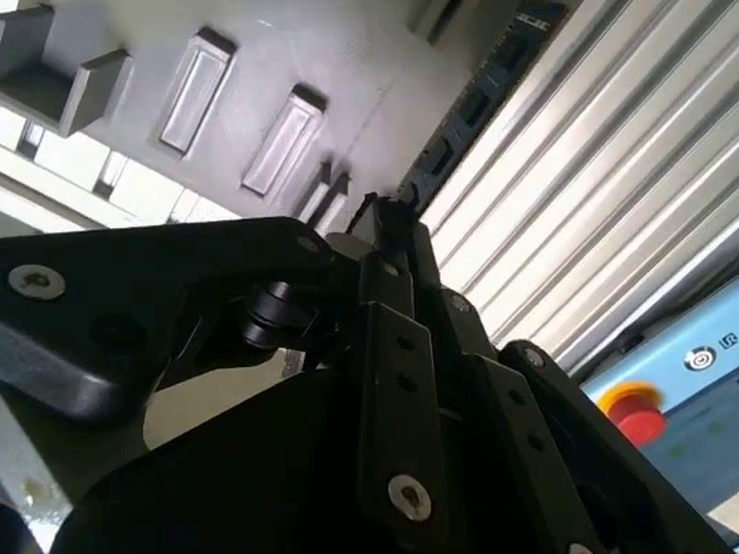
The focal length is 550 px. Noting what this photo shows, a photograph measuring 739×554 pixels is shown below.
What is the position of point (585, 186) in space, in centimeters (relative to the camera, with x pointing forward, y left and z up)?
(28.8, -11.5, 4.9)

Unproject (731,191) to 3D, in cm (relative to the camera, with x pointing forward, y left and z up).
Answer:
(29.0, -19.6, 4.6)

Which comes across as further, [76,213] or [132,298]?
[76,213]

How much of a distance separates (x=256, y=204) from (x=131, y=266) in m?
0.200

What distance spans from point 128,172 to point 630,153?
26.0 cm

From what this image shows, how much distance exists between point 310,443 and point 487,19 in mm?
220

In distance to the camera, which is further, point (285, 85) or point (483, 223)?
point (483, 223)

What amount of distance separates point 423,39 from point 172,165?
0.443 ft

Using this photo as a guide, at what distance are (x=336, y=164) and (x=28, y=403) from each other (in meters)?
0.217

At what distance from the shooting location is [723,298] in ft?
0.959

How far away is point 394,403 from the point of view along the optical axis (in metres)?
0.077

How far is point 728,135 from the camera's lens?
0.273 m

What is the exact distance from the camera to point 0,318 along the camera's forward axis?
6.5 cm

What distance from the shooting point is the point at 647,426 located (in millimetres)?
310

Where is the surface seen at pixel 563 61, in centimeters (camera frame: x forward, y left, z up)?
(25.6, -9.3, 10.3)

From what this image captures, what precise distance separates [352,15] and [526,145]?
107 mm

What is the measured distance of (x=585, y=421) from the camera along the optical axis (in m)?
0.100

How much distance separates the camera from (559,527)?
0.220 ft

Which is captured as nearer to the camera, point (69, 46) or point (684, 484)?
point (69, 46)

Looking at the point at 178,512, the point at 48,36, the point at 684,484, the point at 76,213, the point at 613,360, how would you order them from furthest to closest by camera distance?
the point at 684,484
the point at 613,360
the point at 76,213
the point at 48,36
the point at 178,512

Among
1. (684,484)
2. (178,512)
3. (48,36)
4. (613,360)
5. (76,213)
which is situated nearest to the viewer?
(178,512)

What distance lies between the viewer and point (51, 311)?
2.72 inches

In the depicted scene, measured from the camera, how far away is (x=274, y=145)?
10.17 inches
